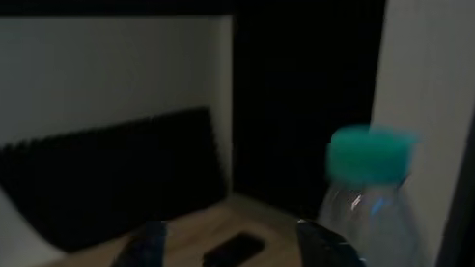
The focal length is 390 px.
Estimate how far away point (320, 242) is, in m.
0.090
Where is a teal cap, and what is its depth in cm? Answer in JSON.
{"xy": [367, 155], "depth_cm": 14.8}
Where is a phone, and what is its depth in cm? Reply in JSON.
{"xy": [242, 247], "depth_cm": 51.4}
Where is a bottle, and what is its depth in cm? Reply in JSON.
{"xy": [365, 208], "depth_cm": 15.2}
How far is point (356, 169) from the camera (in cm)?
15.1
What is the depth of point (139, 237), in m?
0.094
